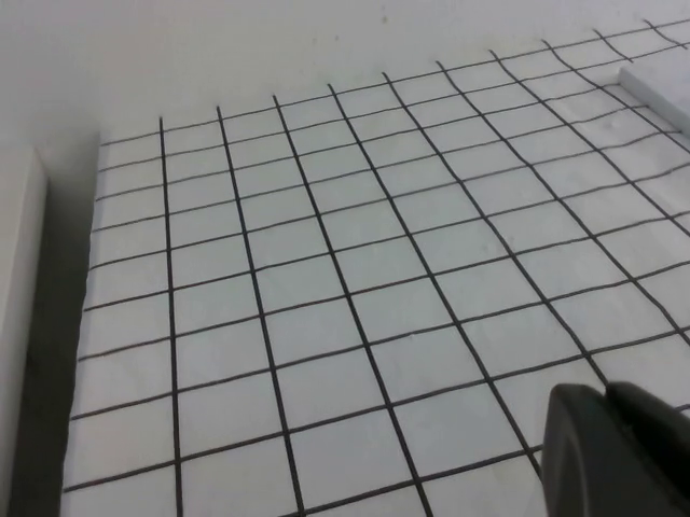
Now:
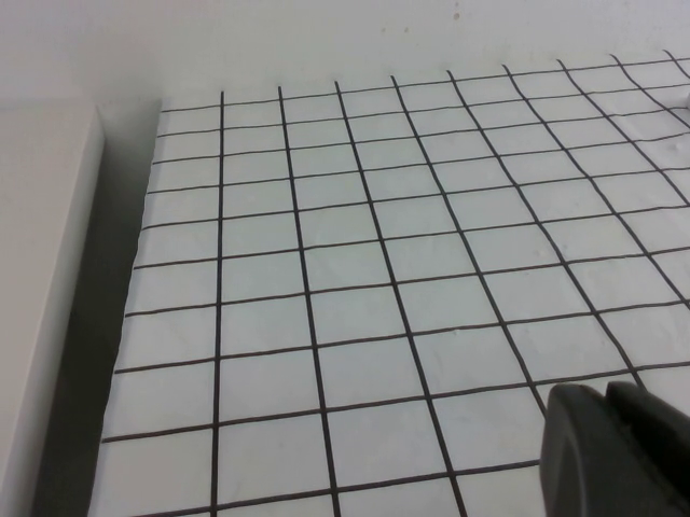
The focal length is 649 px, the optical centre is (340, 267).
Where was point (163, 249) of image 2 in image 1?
[112, 287]
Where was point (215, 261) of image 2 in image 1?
[166, 293]
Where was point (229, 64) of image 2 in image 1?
[164, 89]
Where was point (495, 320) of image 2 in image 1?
[449, 320]
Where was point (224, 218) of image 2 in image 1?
[173, 248]
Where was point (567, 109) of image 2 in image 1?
[503, 98]
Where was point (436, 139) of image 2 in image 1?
[377, 143]
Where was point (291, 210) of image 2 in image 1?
[240, 232]
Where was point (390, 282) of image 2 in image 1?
[344, 294]
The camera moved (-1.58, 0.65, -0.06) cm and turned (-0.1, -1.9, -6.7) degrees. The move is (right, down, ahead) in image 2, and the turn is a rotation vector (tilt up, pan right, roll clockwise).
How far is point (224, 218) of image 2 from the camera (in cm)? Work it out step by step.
In image 1: (173, 248)
Lens distortion: small
With the camera's turn undone = (173, 248) rotated by (0.1, 1.9, 6.7) degrees = (199, 229)
Disparity in x = 199 - 224 = -25 px
Pixels from centre = 199 - 340 = -141 px
Depth = (focal length · move right - pixels from centre · move ahead) / disparity = (649 · (-1.58) - (-141) · (-0.06)) / (-25) = (-1025.42 - 8.46) / (-25) = -1033.88 / (-25) = 41.4 cm
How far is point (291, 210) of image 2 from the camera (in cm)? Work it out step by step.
In image 1: (240, 232)
Lens distortion: small
With the camera's turn undone = (240, 232) rotated by (0.1, 1.9, 6.7) degrees = (267, 221)
Disparity in x = 267 - 291 = -24 px
Pixels from centre = 267 - 340 = -73 px
Depth = (focal length · move right - pixels from centre · move ahead) / disparity = (649 · (-1.58) - (-73) · (-0.06)) / (-24) = (-1025.42 - 4.38) / (-24) = -1029.8 / (-24) = 42.9 cm
